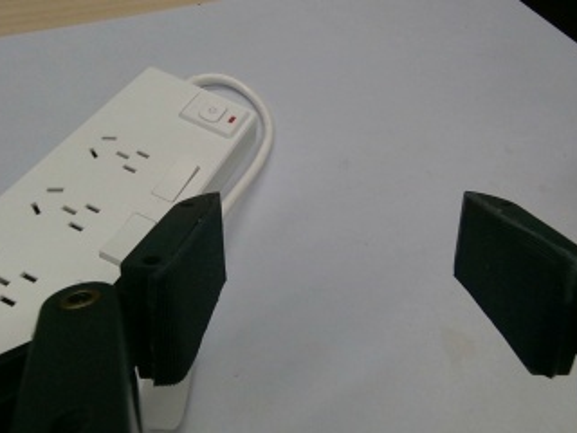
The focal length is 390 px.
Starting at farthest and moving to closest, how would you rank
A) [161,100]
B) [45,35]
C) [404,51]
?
1. [404,51]
2. [45,35]
3. [161,100]

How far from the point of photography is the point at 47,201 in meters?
0.213

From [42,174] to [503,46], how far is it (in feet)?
1.490

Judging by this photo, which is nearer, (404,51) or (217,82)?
(217,82)

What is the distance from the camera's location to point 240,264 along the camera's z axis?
0.768 ft

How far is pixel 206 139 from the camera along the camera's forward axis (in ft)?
0.821

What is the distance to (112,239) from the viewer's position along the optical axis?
0.669 feet

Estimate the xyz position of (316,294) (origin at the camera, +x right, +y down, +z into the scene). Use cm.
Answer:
(1.7, 4.6, 23.0)

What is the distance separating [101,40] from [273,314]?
0.261m

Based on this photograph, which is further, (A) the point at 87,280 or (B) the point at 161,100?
(B) the point at 161,100

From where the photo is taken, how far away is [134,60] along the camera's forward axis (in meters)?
0.314

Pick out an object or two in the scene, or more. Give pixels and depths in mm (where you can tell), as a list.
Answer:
- cord [267, 136]
- rocker switch [215, 112]: 260 mm
- power strip [69, 217]: 209 mm

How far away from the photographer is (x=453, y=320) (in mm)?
232

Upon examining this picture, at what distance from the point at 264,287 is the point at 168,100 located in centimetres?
13.9

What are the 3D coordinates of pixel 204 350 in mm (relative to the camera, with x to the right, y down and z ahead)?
(-43, 70, 206)

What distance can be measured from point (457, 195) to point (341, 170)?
90mm

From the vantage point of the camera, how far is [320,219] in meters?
0.259

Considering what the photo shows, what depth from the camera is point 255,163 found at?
264 millimetres
